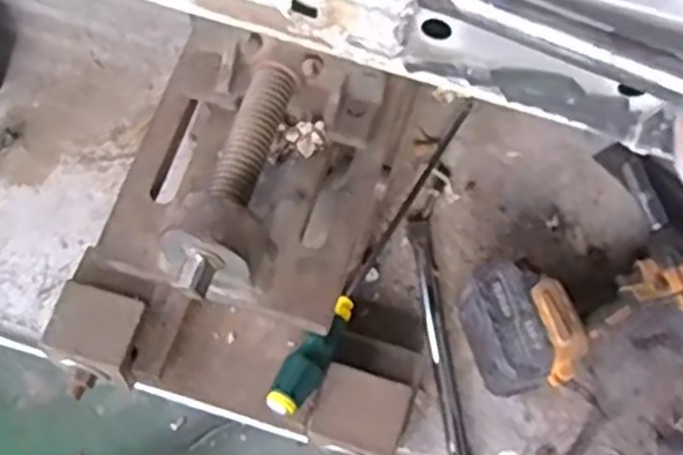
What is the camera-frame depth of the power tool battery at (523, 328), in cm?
76.2
